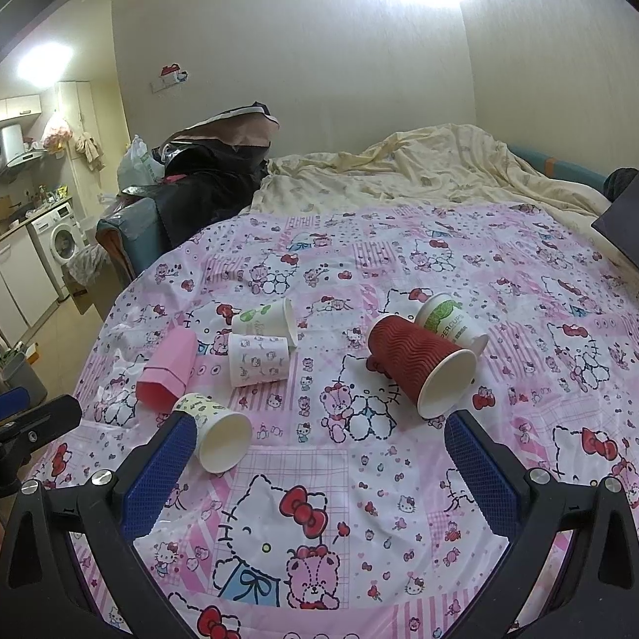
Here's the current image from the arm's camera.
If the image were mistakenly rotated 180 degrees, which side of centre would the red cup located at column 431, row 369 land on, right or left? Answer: left
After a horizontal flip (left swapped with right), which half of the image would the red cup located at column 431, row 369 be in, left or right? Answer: left
